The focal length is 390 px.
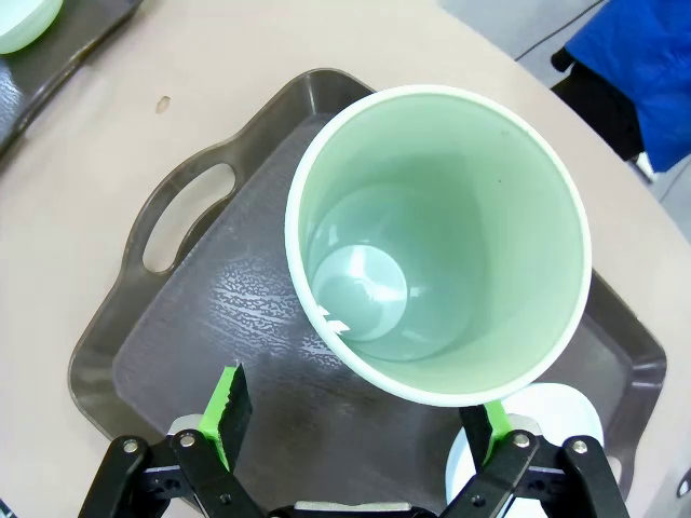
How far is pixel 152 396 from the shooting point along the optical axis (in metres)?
0.225

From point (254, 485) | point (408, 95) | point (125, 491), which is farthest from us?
point (254, 485)

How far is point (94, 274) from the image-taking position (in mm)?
236

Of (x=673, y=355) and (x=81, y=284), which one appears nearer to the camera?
(x=81, y=284)

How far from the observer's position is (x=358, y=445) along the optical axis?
237 mm

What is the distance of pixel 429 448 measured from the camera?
242mm

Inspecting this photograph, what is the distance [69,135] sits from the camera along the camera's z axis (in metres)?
0.248

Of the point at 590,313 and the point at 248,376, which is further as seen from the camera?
the point at 590,313

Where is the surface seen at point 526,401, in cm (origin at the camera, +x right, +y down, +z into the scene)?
(10.2, 7.8, 20.3)

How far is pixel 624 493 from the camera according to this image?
8.82 inches

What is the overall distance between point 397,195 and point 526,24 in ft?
5.851

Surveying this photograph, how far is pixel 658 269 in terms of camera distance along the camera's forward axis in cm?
30.0

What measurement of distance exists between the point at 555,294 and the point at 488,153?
1.99 inches

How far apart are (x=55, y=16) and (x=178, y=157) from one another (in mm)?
252

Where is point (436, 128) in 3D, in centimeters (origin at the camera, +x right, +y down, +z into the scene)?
(2.8, -4.5, 12.0)

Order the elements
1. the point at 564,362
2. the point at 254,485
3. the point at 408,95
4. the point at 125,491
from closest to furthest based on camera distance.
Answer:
the point at 125,491 → the point at 408,95 → the point at 254,485 → the point at 564,362

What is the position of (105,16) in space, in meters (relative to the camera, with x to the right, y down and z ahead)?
(-0.233, -0.239, 0.265)

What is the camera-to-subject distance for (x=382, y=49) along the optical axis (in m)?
0.294

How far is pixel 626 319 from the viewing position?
0.261 metres

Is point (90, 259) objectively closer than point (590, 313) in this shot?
Yes

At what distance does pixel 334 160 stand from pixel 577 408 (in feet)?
0.691

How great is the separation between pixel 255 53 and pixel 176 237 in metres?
0.161

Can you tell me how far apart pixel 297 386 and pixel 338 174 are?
0.509 feet
